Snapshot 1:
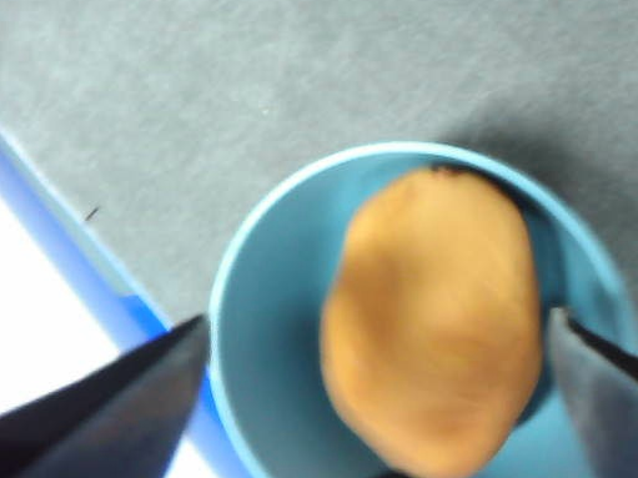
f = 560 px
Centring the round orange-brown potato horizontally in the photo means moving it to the left.
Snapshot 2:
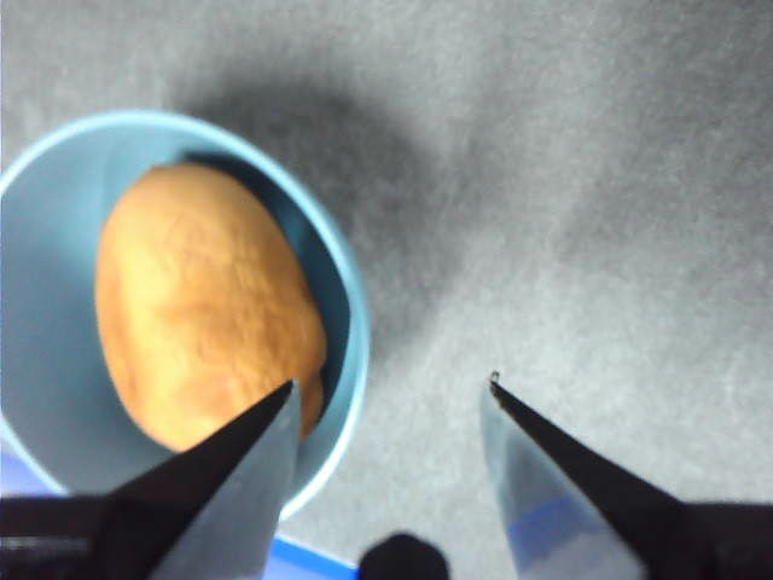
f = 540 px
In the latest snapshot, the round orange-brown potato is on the left.
